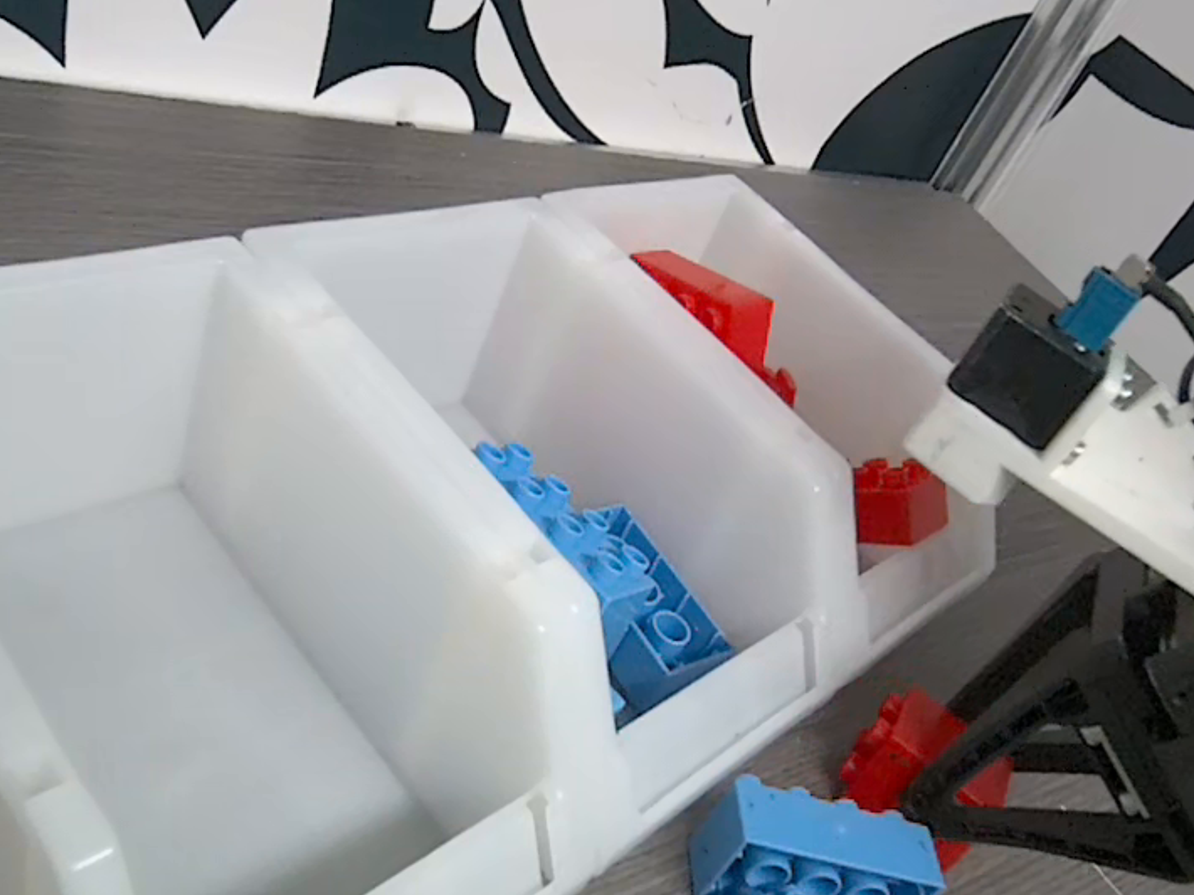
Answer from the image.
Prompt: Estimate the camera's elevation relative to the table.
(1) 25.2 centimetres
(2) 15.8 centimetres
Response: (1)

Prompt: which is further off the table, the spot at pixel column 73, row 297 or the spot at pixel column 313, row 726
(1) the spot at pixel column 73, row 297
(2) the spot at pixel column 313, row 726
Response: (1)

